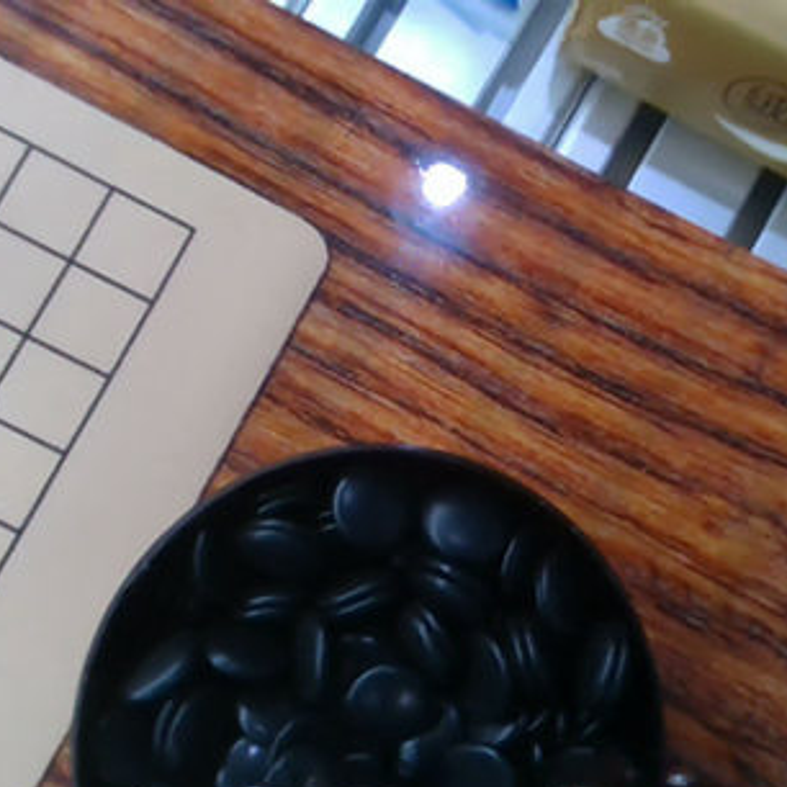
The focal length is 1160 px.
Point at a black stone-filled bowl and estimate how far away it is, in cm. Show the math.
Pixel: (369, 639)
Endpoints: (82, 681), (627, 603)
Apparent span = √((627 - 82)² + (681 - 603)²) = 551 px
Physical span ≈ 12.1 cm
Distance from the camera = focal length × physical span / apparent span = 1160 × 12.1 / 551 = 25.5 cm
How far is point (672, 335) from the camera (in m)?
0.32
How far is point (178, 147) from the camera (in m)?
0.31
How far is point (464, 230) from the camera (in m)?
0.32
